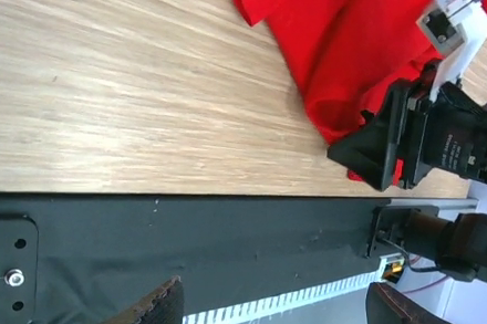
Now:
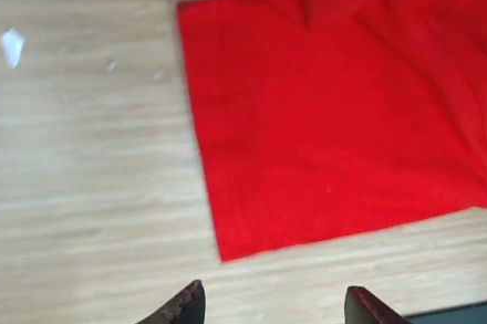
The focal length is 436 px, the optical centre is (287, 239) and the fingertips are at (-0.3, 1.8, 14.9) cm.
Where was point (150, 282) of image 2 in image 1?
[115, 86]
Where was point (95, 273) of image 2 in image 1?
[56, 49]
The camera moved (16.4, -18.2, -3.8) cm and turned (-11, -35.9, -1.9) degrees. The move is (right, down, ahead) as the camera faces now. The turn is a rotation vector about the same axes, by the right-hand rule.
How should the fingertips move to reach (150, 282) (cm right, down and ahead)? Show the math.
In image 1: (115, 86)
Lens distortion: small
Corrected for the turn = (115, 86) rotated by (11, 35.9, 1.9) degrees = (404, -11)
Disparity in y = -11 - 282 = -293 px
Pixels from centre = -11 - 239 = -250 px
Depth = (focal length * move down - pixels from centre * move ahead) / disparity = (436 * (-18.2) - (-250) * (-3.8)) / (-293) = (-7935.2 - 950) / (-293) = -8885.2 / (-293) = 30.3 cm
Right of the camera = (x - centre x) * depth / focal length = (150 - 287) * 30.3 / 436 = -9.5 cm
Down from the camera = (y - centre y) * depth / focal length = (282 - 239) * 30.3 / 436 = 3.0 cm
Offset = (right, down, depth) - fingertips = (-9.5, 3.0, 30.3) - (-0.3, 1.8, 14.9) = (-9.2, 1.2, 15.4) cm
Would closing now pinch that exact spot? no
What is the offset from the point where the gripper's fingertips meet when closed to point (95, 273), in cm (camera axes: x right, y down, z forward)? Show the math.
In image 1: (56, 49)
Lens distortion: small
Corrected for the turn = (56, 49) rotated by (11, 35.9, 1.9) degrees = (349, -37)
Disparity in y = -37 - 273 = -310 px
Pixels from centre = -37 - 239 = -276 px
Depth = (focal length * move down - pixels from centre * move ahead) / disparity = (436 * (-18.2) - (-276) * (-3.8)) / (-310) = (-7935.2 - 1048.8) / (-310) = -8984 / (-310) = 29.0 cm
Right of the camera = (x - centre x) * depth / focal length = (95 - 287) * 29.0 / 436 = -12.8 cm
Down from the camera = (y - centre y) * depth / focal length = (273 - 239) * 29.0 / 436 = 2.3 cm
Offset = (right, down, depth) - fingertips = (-12.8, 2.3, 29.0) - (-0.3, 1.8, 14.9) = (-12.5, 0.5, 14.1) cm
Would closing now pinch that exact spot? no
